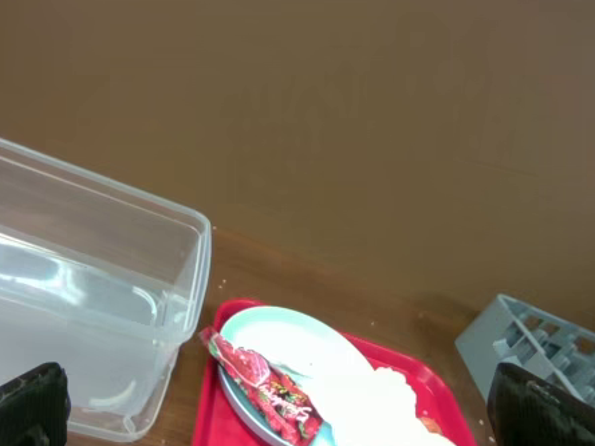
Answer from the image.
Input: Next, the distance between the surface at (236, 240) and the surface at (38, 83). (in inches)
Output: 13.1 inches
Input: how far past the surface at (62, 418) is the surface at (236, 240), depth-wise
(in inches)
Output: 21.6 inches
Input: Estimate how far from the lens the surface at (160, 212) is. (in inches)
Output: 16.5 inches
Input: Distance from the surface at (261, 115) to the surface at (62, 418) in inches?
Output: 20.7 inches
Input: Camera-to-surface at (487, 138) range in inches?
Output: 24.2 inches
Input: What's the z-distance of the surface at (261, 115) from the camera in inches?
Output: 23.0 inches
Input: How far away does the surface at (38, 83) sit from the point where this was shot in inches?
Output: 21.6 inches
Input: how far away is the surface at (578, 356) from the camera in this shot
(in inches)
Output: 26.7 inches
